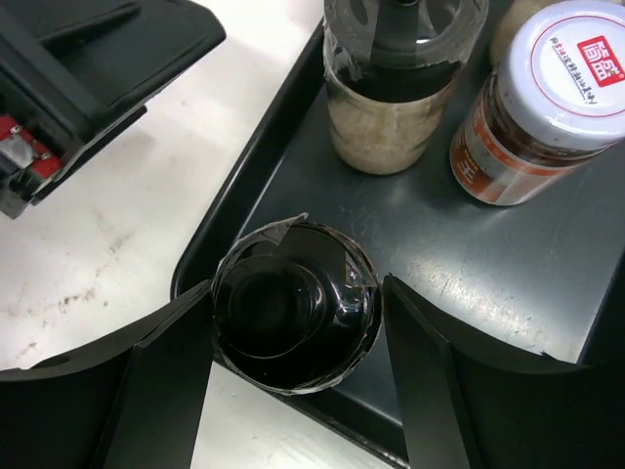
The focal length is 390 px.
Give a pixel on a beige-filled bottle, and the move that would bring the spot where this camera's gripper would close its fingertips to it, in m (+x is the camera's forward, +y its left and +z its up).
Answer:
(391,107), offset (0.018, -0.038, 0.076)

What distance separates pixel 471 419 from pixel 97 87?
12.7 centimetres

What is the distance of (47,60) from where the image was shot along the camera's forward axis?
9.6 cm

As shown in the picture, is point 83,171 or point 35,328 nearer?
point 35,328

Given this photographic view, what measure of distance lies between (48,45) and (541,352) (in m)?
0.258

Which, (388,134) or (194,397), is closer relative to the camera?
(194,397)

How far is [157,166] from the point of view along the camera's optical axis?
25.8 cm

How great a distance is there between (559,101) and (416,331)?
112mm

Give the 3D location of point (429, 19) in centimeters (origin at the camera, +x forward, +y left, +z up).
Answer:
(13.9, -4.2, 8.0)

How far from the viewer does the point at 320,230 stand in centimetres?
12.8

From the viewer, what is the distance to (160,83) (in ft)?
0.412

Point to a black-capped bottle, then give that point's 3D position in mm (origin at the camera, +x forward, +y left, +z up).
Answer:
[293,305], at (111, 6, -19)

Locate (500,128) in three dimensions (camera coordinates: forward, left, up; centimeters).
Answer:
(16.7, -8.2, 4.8)

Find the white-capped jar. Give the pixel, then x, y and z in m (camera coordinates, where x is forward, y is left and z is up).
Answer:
(552,98), at (0.145, -0.091, 0.053)

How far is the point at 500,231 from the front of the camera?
23.1cm

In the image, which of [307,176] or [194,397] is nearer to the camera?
[194,397]

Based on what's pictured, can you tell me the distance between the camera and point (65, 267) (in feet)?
0.814

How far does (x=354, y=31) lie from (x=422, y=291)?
5.76 inches

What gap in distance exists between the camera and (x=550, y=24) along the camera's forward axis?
151 mm

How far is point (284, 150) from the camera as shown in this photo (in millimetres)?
251
